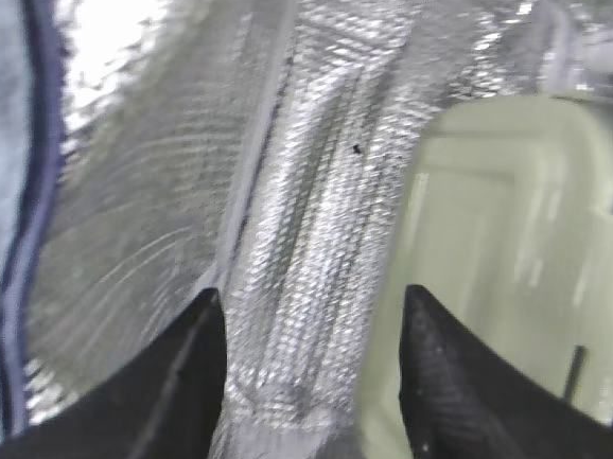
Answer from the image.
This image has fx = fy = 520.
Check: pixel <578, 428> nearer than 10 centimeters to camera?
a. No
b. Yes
b.
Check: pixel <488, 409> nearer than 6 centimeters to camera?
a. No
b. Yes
a.
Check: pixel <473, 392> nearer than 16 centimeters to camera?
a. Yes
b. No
a.
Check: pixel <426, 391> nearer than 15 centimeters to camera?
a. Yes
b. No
a.
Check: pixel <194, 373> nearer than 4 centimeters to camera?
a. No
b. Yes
a.
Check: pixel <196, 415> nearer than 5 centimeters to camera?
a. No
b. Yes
a.
